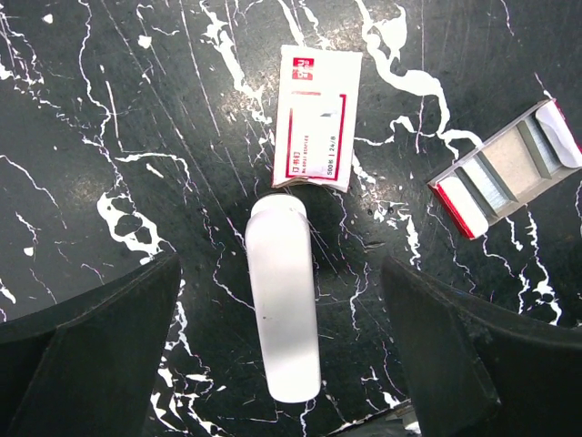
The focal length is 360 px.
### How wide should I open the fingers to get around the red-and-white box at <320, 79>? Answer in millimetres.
I'd put it at 38 mm.

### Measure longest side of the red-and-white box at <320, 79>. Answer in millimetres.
I'd say 63 mm.

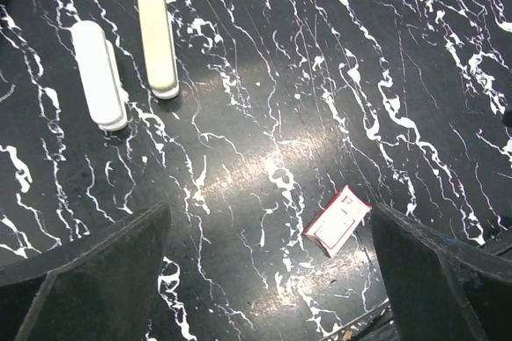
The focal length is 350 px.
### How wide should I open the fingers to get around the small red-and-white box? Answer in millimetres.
I'd put it at 39 mm.

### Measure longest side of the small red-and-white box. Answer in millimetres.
I'd say 69 mm.

